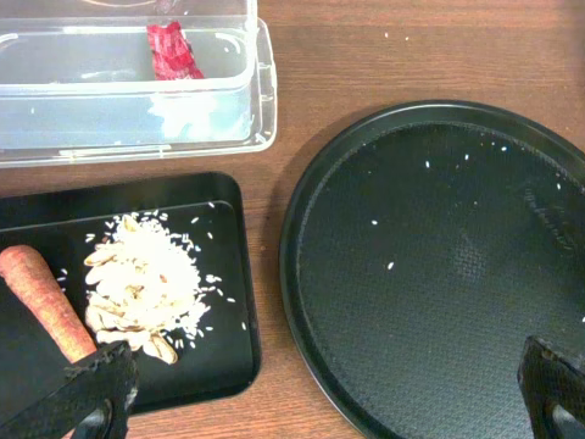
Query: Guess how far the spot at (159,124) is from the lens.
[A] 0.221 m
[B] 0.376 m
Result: [B]
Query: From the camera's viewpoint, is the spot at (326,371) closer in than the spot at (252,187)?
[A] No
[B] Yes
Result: [B]
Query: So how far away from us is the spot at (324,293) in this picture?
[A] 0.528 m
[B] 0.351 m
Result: [B]
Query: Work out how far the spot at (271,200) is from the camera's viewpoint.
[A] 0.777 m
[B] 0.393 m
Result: [B]
